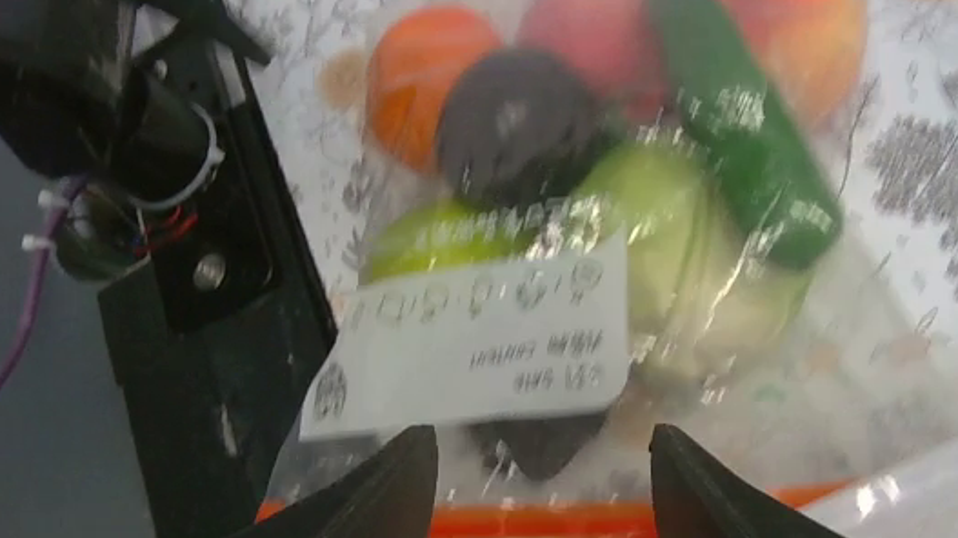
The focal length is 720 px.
the white label near (497, 338) est. width = 5 centimetres
the orange near (431, 44) vs the white label near (497, 338) nearer camera = the white label
the green fruit near (440, 235) depth (from camera) = 25 centimetres
